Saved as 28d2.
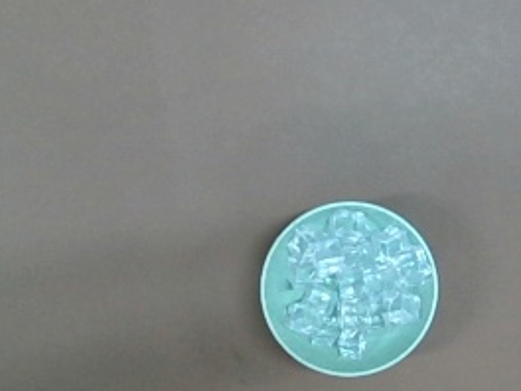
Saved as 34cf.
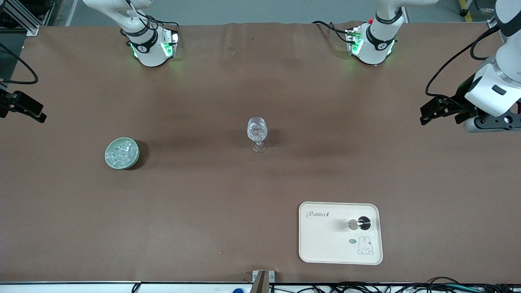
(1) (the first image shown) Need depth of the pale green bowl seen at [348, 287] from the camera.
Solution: Roughly 597 mm.
